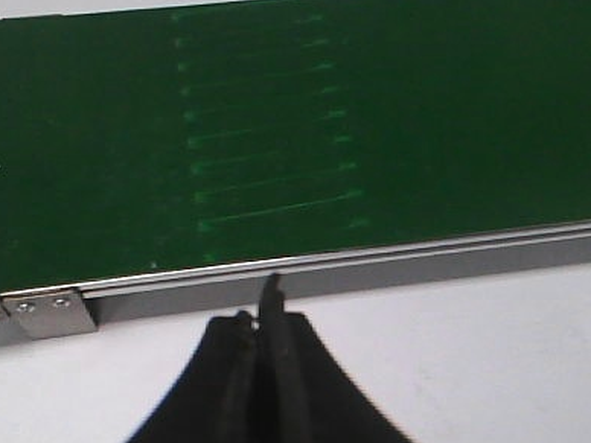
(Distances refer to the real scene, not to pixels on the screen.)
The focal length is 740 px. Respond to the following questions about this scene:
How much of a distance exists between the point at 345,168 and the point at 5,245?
163 mm

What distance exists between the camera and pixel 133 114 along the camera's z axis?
0.366 m

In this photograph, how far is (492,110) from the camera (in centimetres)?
38.6

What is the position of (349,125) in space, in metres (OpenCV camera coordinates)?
(0.027, -0.048, 0.375)

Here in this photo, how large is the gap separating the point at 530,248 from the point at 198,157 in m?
0.201

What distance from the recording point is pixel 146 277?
0.336 meters

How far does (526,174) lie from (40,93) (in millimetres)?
243

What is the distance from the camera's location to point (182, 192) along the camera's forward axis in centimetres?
35.2

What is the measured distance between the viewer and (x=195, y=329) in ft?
1.313

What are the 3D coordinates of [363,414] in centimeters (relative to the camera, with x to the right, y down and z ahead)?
(0.7, 2.0, 7.9)

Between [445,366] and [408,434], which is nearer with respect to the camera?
[408,434]

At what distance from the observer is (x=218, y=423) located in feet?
0.252

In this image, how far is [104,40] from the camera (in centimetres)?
38.1

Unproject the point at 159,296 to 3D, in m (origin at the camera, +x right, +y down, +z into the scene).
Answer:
(-0.074, 0.041, 0.404)

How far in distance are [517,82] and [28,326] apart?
0.277 meters

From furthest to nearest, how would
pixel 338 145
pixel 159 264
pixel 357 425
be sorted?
pixel 338 145 → pixel 159 264 → pixel 357 425

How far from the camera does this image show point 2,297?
1.069ft

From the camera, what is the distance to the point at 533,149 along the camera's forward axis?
0.379 m

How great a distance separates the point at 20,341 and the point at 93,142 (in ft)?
0.377

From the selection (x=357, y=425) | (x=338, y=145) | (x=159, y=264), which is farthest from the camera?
(x=338, y=145)

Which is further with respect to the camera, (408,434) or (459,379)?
(459,379)

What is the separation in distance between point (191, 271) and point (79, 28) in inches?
5.78

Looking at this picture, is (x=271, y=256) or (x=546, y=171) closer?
(x=271, y=256)
